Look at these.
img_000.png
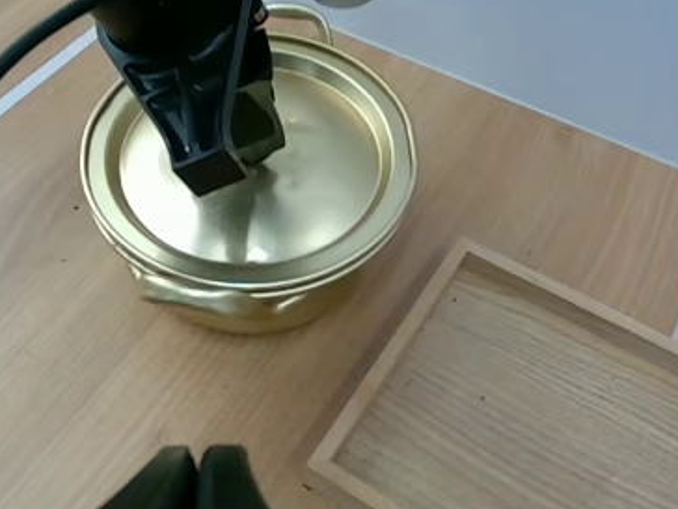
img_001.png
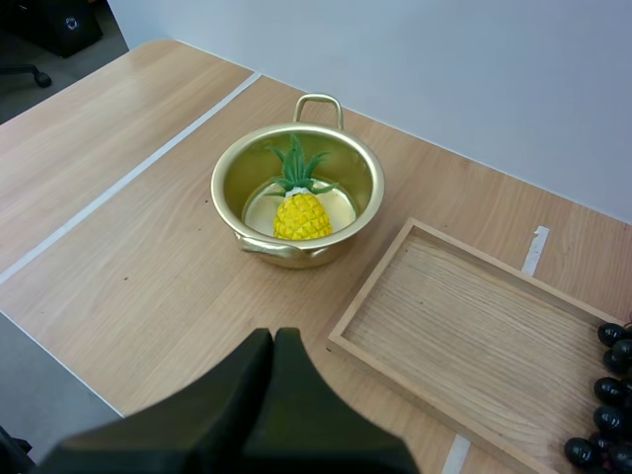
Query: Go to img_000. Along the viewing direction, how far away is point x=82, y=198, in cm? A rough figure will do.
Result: 44 cm
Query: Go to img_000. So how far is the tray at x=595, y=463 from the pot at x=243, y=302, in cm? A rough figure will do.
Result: 19 cm
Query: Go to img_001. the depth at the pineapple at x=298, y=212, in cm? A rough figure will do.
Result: 37 cm
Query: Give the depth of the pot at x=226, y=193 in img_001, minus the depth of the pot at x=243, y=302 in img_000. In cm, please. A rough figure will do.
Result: 7 cm
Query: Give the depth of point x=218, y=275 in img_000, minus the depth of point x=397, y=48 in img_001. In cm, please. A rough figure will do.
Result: -12 cm
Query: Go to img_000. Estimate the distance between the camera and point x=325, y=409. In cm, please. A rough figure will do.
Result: 37 cm
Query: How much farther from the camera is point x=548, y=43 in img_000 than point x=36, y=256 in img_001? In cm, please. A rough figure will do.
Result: 7 cm
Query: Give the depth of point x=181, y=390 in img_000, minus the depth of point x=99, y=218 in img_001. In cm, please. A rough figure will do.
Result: -6 cm
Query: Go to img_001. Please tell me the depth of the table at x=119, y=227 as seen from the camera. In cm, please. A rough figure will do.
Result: 42 cm
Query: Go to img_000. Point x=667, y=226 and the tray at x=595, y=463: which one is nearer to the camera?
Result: The tray at x=595, y=463
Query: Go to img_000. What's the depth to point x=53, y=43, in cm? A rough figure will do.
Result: 53 cm
